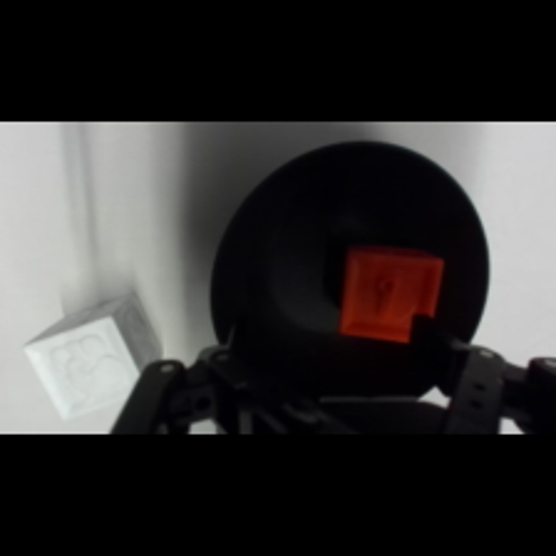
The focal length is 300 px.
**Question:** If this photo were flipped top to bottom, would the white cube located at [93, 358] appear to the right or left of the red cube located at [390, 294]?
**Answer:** Left.

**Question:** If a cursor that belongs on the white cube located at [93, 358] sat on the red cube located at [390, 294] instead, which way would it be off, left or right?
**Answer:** Right.

